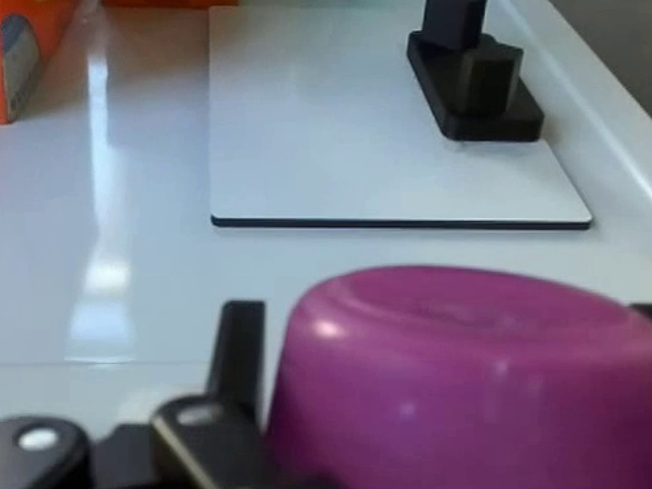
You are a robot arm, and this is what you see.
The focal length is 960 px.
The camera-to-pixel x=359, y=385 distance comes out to 12.8 centimetres.
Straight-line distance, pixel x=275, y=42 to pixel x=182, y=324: 32.1 centimetres.
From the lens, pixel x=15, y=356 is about 39.6 centimetres away.
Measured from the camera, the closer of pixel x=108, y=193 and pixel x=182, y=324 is pixel x=182, y=324.
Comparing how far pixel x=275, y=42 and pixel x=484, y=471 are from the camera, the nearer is pixel x=484, y=471.
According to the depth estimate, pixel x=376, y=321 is 13.5 centimetres from the camera.
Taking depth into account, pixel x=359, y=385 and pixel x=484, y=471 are 1.9 centimetres apart.
